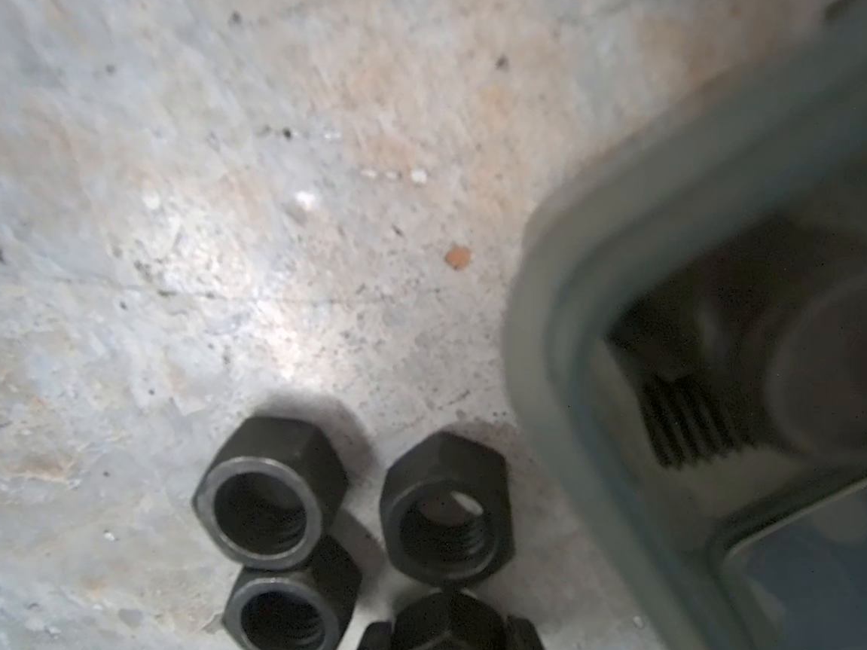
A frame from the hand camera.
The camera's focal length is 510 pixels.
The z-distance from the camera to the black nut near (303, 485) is 0.078 meters.
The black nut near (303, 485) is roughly 0.020 meters across.
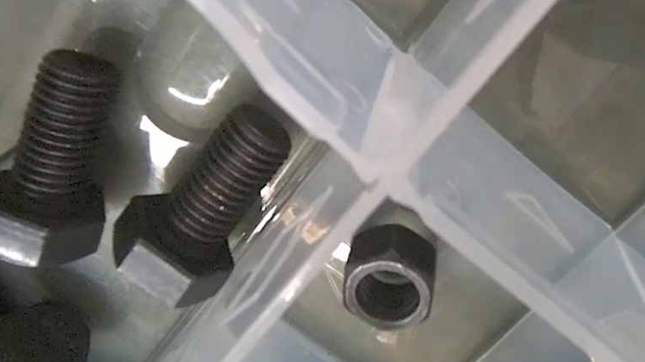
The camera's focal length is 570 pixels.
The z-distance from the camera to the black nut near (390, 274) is 0.143 meters.
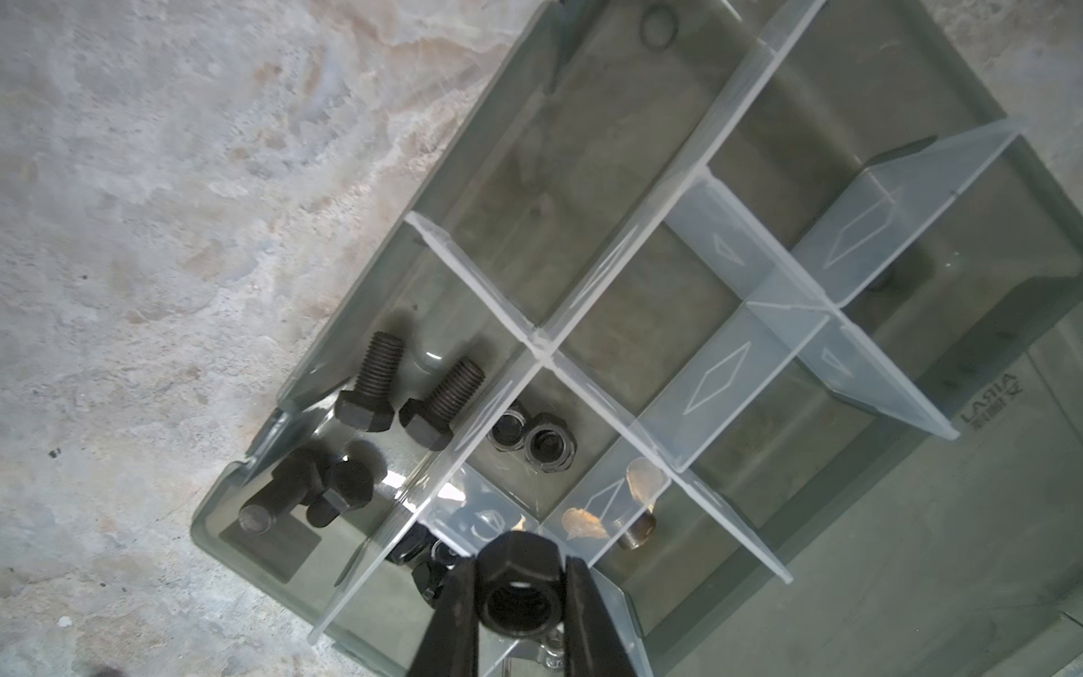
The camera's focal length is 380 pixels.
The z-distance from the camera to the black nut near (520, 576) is 0.085 meters.
